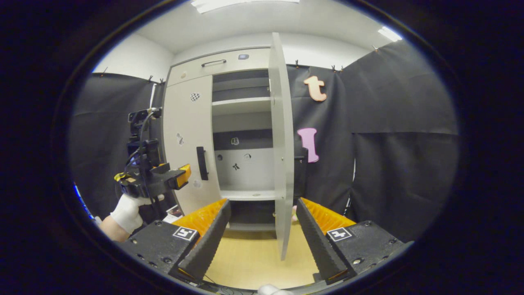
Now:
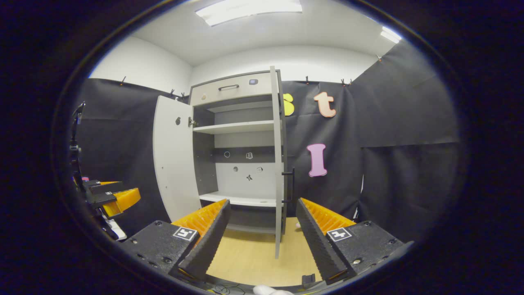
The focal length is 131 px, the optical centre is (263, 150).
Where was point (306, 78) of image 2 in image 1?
[296, 61]
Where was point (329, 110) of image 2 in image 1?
[319, 94]
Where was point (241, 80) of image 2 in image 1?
[229, 55]
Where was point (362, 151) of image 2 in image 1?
[353, 137]
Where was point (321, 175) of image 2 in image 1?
[313, 161]
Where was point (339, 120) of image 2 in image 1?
[330, 104]
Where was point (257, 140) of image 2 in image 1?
[244, 123]
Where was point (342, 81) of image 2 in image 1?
[333, 67]
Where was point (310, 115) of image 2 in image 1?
[300, 98]
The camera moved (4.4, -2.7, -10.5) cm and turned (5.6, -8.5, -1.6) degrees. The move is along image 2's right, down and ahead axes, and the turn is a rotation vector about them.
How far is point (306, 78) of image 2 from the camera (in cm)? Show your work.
In image 1: (296, 61)
Lens distortion: too large to triangulate
Depth ≈ 108.3 cm
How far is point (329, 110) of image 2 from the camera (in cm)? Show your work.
In image 1: (319, 94)
Lens distortion: too large to triangulate
Depth ≈ 103.7 cm
